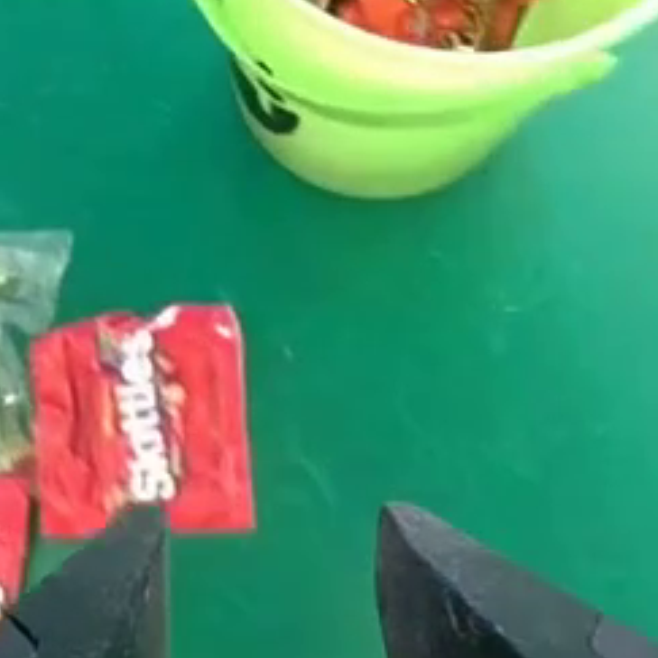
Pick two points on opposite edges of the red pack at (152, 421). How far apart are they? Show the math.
Actual size ≈ 7.1 cm
Edge pixels: (36, 428), (245, 417)
Size in the image = √((245 - 36)² + (428 - 417)²) = 209 px
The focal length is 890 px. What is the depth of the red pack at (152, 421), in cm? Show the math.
Distance from the camera = focal length · actual size / size in the image = 890 · 7.1 / 209 = 30.2 cm
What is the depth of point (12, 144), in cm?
33.2
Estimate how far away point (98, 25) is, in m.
0.343
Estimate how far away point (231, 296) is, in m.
0.322
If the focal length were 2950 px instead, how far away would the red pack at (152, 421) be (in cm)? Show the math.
Distance from the camera = focal length · actual size / size in the image = 2950 · 7.1 / 209 = 100.2 cm
